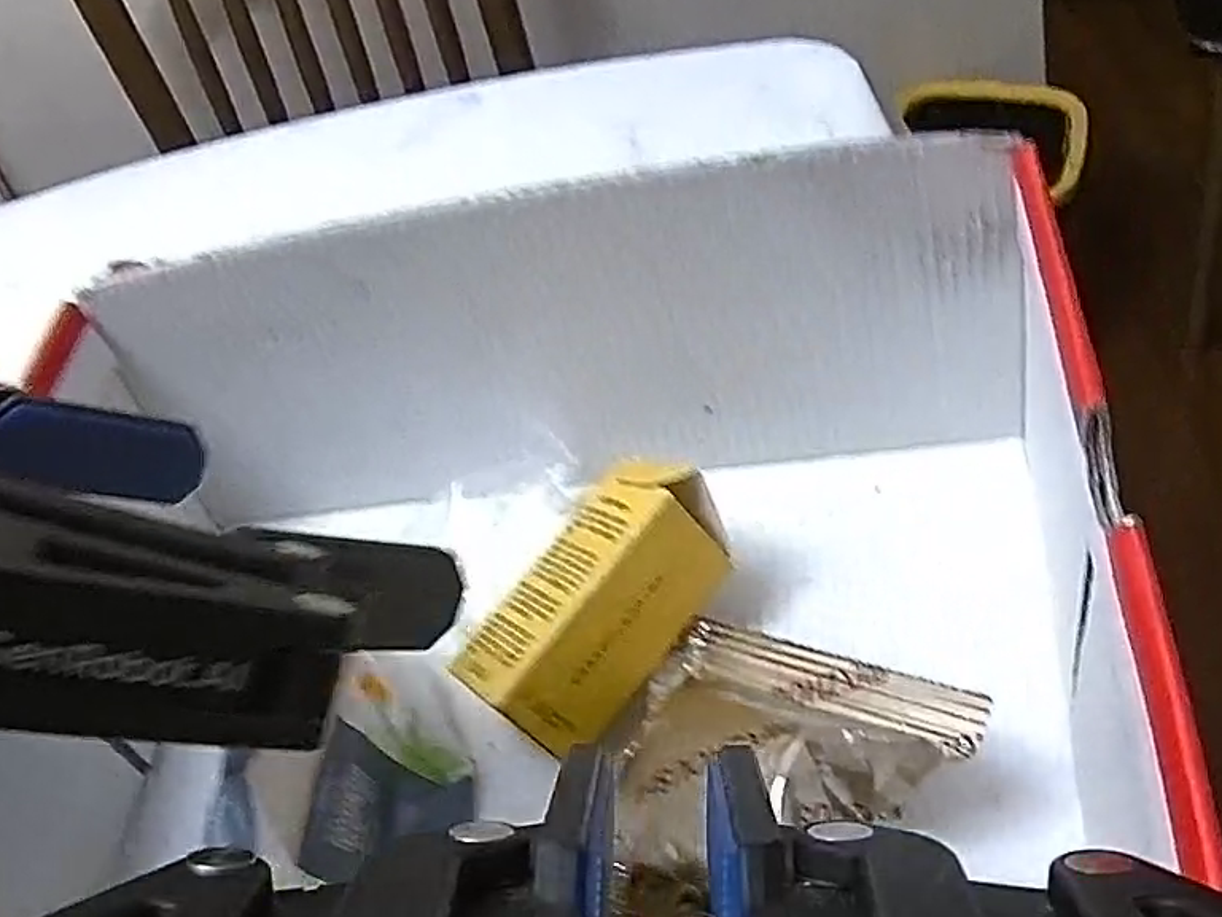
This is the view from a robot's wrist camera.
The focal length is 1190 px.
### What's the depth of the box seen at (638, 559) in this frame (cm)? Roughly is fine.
30 centimeters

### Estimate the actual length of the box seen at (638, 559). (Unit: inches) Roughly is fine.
3 inches

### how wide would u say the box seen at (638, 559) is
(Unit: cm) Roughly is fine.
4 centimeters

